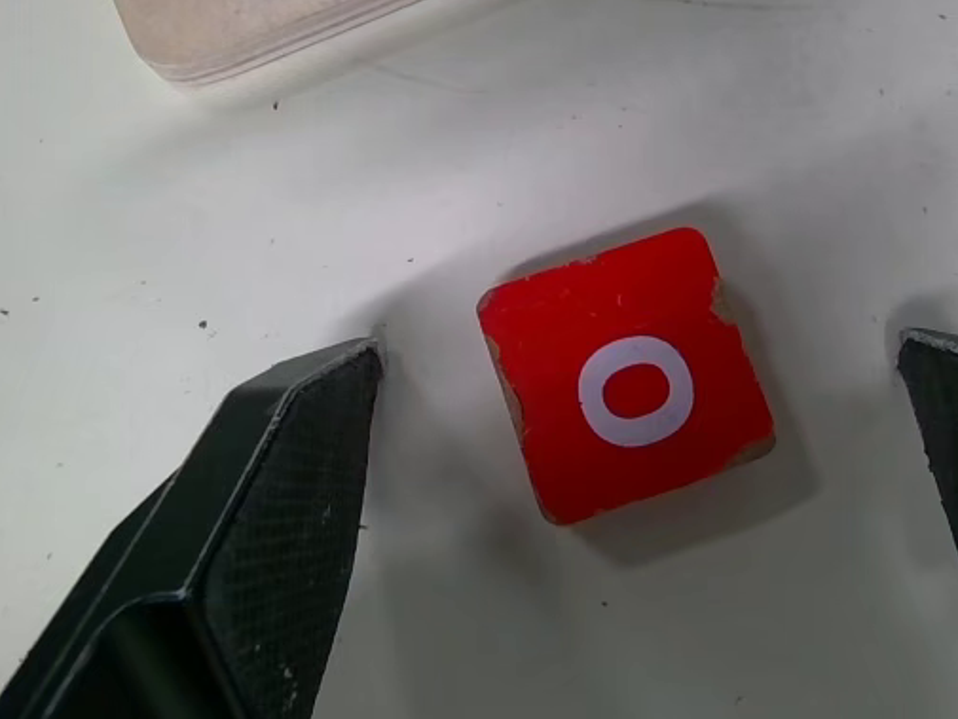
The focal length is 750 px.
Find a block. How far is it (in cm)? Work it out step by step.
Location: (630, 386)
Edge pixels: (587, 258), (665, 492)
Size in pixels = √((665 − 587)² + (492 − 258)²) = 247 px
True size ≈ 3.2 cm
Distance from the camera = focal length × true size ÷ size in pixels = 750 × 3.2 ÷ 247 = 9.7 cm
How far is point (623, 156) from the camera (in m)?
0.113
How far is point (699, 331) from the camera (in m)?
0.097
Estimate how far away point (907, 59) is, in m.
0.117
